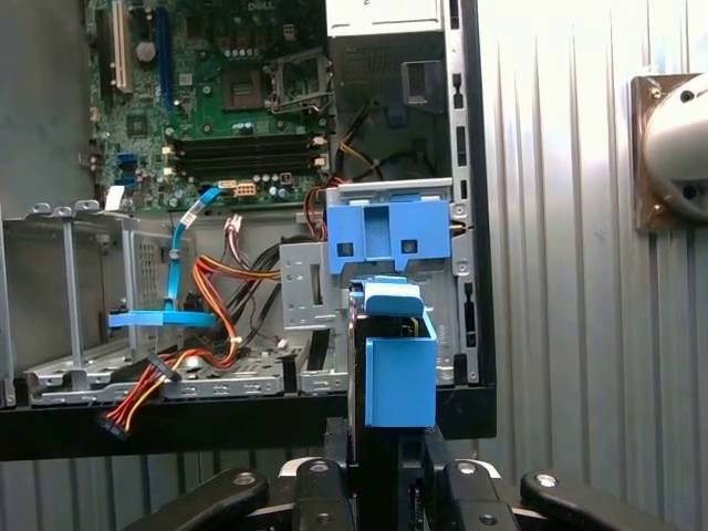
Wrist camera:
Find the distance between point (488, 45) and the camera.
18.1 in
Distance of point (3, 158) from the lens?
13.0 in
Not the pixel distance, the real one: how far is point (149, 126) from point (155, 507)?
16.1 in
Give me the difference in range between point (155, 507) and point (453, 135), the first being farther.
7.2 in
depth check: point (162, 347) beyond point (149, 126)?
nope
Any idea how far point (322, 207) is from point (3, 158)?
10.3 in
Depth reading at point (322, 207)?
17.3 in
